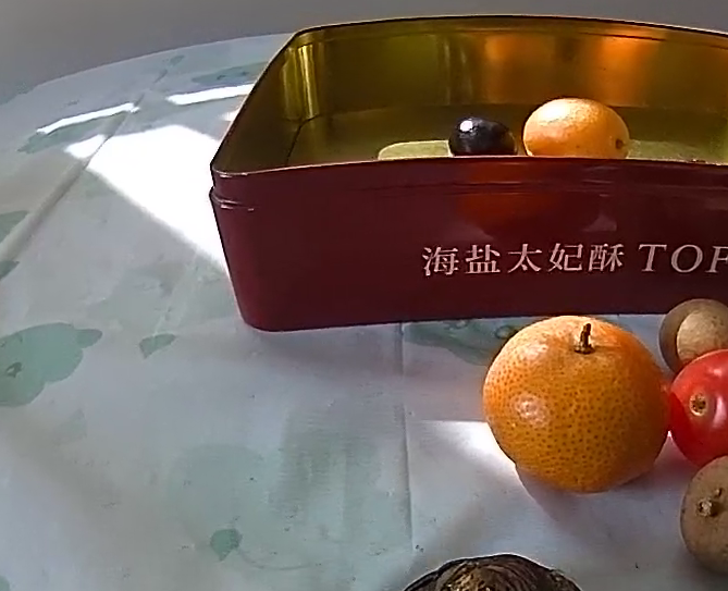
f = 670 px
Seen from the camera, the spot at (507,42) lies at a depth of 315 mm.
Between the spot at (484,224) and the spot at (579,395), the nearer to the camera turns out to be the spot at (579,395).
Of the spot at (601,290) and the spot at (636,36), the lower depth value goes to the spot at (601,290).
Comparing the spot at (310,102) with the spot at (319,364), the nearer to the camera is the spot at (319,364).
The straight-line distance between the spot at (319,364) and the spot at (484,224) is 59 mm.
